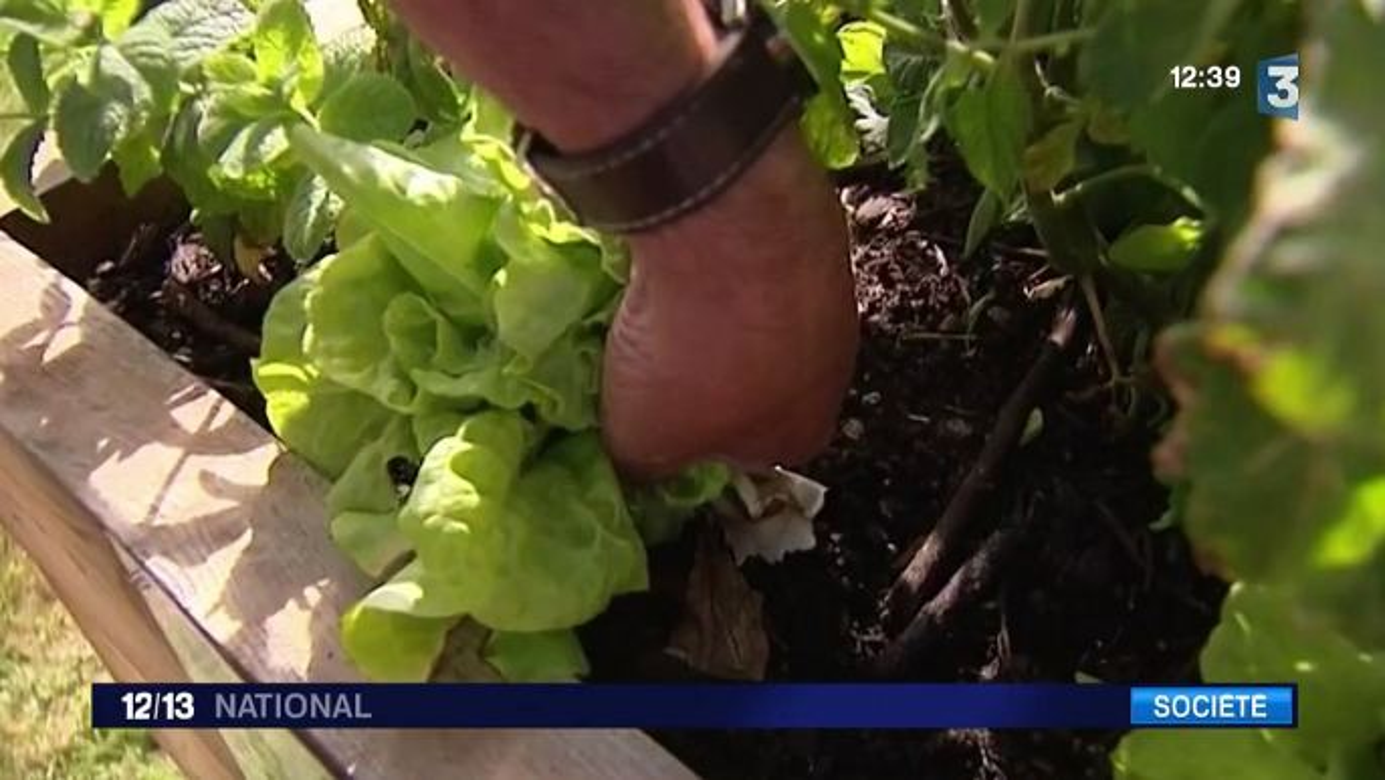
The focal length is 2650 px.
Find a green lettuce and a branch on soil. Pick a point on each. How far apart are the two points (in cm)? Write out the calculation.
Green lettuce: at (461, 405), depth ≈ 84.7 cm
Branch on soil: at (980, 473), depth ≈ 89.1 cm
Gap in the image plane ≈ 17.2 cm
Depth gap = 89.1 − 84.7 = 4.4 cm
Straight-line distance = √(gap in the image plane² + depth gap²) = √(17.2² + 4.4²) = 17.8 cm
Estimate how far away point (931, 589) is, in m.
0.88
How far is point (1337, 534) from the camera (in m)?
0.48
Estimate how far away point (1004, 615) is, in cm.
87.0
